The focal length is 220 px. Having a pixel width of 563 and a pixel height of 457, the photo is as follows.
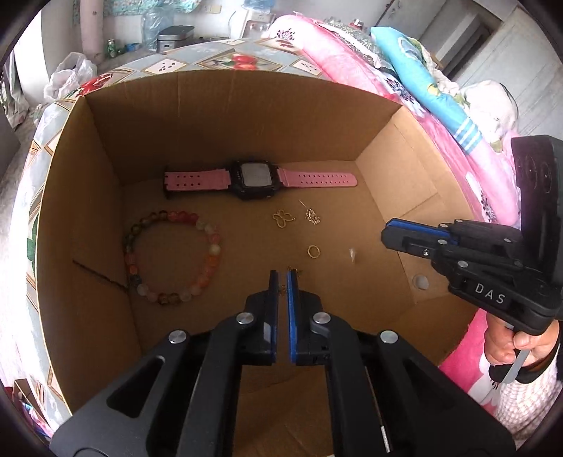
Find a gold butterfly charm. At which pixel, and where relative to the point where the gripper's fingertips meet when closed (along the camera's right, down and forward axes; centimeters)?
(282, 219), offset (0.0, -3.9, 8.2)

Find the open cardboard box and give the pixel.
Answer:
(84, 197)

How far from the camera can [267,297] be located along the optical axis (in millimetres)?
96

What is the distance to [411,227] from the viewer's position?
0.458 feet

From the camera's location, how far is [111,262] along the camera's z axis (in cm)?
11.8

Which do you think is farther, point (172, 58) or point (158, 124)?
point (172, 58)

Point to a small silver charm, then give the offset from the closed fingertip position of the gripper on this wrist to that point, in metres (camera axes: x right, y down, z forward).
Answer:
(311, 215), offset (0.031, -0.044, 0.095)

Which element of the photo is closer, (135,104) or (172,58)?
(135,104)

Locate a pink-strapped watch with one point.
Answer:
(253, 178)

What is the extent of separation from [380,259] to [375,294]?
0.143 ft

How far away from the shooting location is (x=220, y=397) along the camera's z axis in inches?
1.65

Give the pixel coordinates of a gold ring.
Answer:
(313, 251)

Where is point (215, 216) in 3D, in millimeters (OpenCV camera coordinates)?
(-61, -7, 191)

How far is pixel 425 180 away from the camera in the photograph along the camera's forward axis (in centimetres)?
19.1

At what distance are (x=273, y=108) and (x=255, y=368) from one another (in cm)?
21.7

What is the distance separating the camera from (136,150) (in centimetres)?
14.3

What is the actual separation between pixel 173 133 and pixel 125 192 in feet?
0.259

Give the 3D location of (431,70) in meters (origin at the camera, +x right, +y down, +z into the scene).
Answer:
(0.617, -0.639, 0.558)

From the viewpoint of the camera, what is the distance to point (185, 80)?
11.1 centimetres

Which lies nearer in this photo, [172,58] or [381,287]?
[381,287]

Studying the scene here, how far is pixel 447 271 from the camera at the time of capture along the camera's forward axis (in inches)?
3.97

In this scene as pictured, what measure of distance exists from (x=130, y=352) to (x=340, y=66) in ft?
2.062
